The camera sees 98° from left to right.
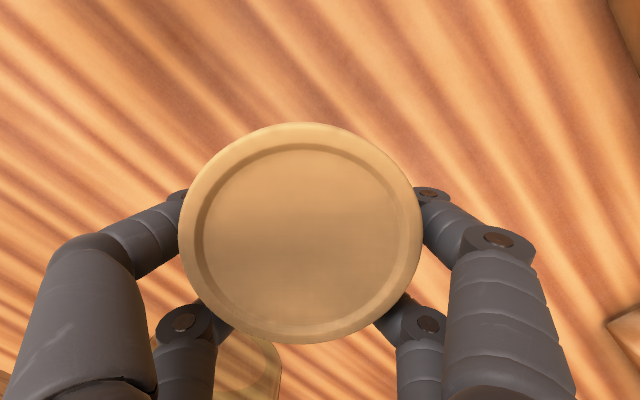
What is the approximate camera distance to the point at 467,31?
0.232 m

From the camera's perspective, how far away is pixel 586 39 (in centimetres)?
23.5

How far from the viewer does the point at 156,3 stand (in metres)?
0.222

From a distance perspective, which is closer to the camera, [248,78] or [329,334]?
[329,334]

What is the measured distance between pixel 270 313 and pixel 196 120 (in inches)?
8.83

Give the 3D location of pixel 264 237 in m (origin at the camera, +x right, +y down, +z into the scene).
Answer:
(-0.017, 0.011, 0.084)

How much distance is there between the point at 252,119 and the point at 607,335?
21.47 inches

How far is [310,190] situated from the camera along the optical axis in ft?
0.264

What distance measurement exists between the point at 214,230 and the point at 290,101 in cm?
19.8

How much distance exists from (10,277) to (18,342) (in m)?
0.120

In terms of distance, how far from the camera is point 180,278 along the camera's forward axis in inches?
13.34

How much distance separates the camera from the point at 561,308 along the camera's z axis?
36.5 centimetres

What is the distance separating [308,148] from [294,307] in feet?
0.174

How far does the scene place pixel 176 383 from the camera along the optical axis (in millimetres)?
75

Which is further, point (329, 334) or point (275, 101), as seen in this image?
point (275, 101)

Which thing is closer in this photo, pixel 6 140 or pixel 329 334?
pixel 329 334

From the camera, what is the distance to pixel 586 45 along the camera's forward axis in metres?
0.237

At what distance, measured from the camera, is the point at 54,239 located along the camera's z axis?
314 mm

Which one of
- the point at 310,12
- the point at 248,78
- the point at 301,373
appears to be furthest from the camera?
the point at 301,373

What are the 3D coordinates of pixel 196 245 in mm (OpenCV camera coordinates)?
(-36, 13, 82)

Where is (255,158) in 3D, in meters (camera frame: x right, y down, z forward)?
(-0.018, -0.011, 0.076)

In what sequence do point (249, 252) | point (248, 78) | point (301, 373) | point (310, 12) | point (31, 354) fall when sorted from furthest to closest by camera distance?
point (301, 373), point (248, 78), point (310, 12), point (249, 252), point (31, 354)

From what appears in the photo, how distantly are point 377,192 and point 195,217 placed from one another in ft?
0.173
